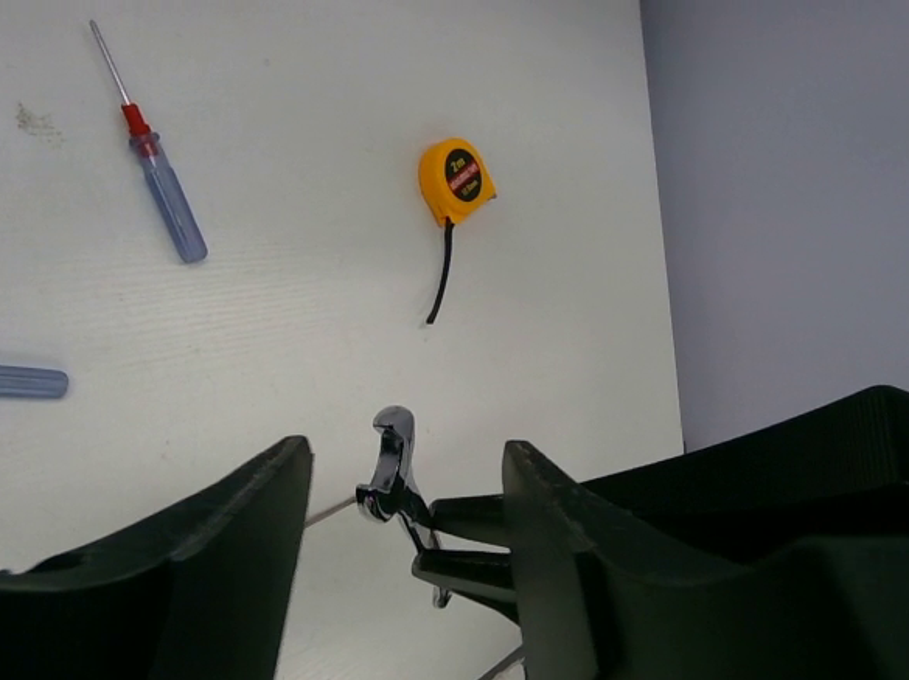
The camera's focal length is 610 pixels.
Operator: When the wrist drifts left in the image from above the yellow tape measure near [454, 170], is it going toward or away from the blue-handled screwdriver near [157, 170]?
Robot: Toward.
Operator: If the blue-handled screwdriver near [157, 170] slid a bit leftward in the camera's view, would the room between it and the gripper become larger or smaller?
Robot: Larger.
